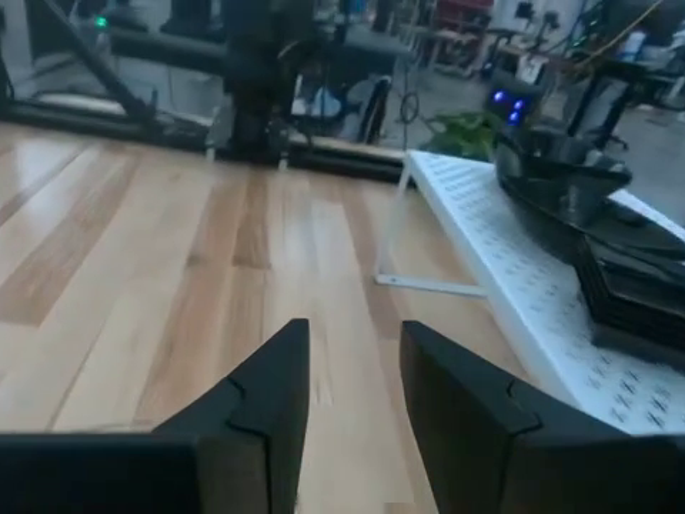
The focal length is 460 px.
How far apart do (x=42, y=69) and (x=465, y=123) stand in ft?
2.04

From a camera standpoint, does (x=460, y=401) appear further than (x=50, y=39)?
No

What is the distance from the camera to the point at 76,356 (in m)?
0.31

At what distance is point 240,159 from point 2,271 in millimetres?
375

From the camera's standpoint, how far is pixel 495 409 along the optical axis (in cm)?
6.6

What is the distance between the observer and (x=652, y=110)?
14.226 feet

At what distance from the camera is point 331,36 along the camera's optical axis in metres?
0.53

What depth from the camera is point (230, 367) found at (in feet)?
1.09

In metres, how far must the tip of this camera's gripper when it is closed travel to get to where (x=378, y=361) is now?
0.28

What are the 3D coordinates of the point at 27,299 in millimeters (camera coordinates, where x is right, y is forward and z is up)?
(-243, 342, -33)

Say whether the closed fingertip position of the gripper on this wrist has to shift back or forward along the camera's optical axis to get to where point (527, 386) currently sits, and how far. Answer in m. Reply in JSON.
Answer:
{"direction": "back", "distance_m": 0.035}

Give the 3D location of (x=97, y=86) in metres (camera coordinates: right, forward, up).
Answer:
(-0.371, 0.681, 0.259)

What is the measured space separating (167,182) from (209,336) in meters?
0.28

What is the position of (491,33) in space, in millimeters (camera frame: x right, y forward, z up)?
(1157, 3708, 1741)

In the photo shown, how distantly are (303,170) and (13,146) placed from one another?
379 millimetres

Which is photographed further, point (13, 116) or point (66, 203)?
point (13, 116)

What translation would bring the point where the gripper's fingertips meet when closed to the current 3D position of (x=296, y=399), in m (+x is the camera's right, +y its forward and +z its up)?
(-0.011, -0.031, -0.005)

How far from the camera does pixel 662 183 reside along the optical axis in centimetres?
431.2

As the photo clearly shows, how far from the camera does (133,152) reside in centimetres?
61.4

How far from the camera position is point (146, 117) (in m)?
0.65

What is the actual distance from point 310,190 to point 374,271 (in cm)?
20.1

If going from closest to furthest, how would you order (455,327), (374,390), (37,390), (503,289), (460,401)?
1. (460,401)
2. (503,289)
3. (37,390)
4. (374,390)
5. (455,327)

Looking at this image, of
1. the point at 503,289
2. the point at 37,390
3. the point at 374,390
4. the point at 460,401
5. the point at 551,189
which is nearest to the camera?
the point at 460,401

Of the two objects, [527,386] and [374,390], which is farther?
[374,390]

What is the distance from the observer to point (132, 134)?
2.119 feet

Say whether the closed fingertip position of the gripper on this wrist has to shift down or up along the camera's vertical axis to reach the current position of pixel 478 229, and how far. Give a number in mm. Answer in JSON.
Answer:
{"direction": "up", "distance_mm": 36}

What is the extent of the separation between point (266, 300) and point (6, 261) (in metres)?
0.22
